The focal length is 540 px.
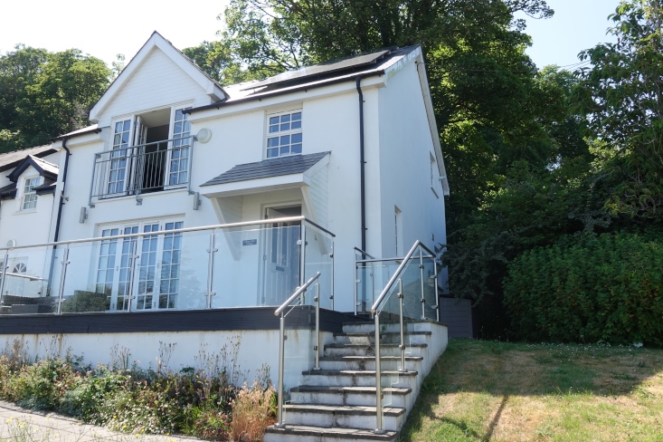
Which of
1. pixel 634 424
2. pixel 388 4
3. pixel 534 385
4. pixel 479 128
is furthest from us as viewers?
pixel 479 128

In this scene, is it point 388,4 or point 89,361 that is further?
point 388,4

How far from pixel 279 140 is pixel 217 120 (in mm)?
2077

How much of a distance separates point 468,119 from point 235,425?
2539 cm

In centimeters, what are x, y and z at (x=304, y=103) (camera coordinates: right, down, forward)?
(-68, -296, 1376)

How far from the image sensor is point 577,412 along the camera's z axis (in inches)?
269

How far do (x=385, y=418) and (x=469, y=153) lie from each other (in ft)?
82.7

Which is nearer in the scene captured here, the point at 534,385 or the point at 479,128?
the point at 534,385

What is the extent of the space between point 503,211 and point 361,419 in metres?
11.0

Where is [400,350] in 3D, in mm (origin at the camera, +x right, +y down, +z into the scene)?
(1024, 1920, 8087)

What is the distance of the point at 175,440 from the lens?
718cm

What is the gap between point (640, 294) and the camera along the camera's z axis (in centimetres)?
1130

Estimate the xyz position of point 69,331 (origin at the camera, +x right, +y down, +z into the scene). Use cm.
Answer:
(-506, 212, 1047)

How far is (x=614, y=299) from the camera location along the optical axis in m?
11.6

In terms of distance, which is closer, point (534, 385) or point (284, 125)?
point (534, 385)

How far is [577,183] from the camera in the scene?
651 inches

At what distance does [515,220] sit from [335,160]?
6.20 m

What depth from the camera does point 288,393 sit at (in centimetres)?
809

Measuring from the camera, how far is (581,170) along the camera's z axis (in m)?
17.7

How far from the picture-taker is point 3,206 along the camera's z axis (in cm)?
2105

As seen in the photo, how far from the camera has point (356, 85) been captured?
13.0m

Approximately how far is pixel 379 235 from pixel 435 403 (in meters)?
4.98

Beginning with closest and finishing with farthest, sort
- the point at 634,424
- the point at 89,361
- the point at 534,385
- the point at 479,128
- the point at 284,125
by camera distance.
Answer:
the point at 634,424, the point at 534,385, the point at 89,361, the point at 284,125, the point at 479,128
